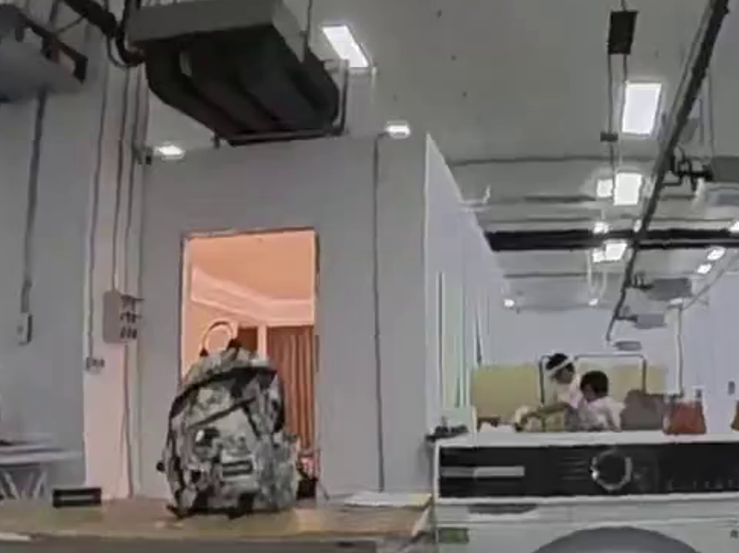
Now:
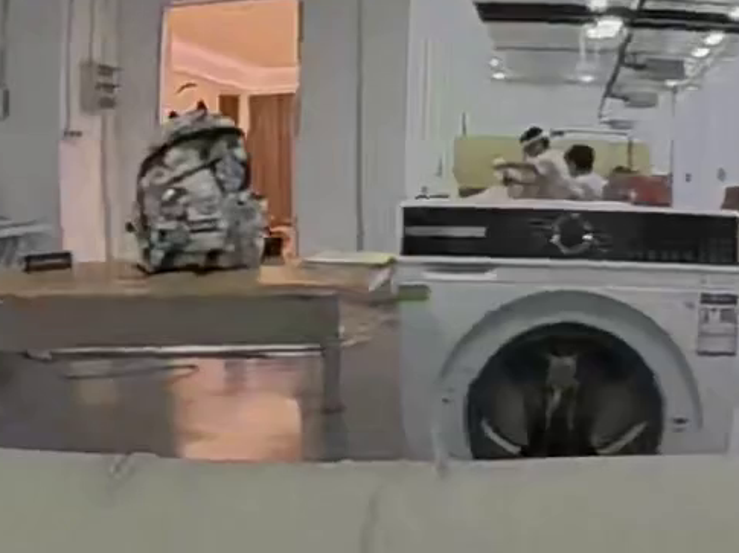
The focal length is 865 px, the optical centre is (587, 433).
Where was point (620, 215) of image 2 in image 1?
[658, 446]
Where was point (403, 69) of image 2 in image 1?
[418, 299]
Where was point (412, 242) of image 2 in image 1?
[449, 484]
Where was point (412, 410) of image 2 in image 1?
out of view
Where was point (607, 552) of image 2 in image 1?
out of view
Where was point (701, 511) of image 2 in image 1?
out of view
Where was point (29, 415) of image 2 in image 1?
out of view
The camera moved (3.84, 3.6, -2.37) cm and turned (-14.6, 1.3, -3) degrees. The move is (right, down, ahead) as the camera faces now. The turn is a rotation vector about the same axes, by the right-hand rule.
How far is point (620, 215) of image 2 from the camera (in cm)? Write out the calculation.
In image 1: (658, 446)
Lens distortion: small
Corrected for the turn = (658, 446) rotated by (14.6, -1.3, 3) degrees = (645, 225)
Disparity in x = 645 − 620 = 25 px
Pixels from centre = 645 − 587 = 58 px
Depth = (focal length × move right − pixels from centre × move ahead) ÷ disparity = (865 × 3.84 − 58 × (-2.37)) ÷ 25 = (3321.6 − (-137.46)) ÷ 25 = 3459.06 ÷ 25 = 138.4 cm
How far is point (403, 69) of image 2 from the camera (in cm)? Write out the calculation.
In image 1: (418, 299)
Lens distortion: too large to triangulate
Depth ≈ 585.9 cm
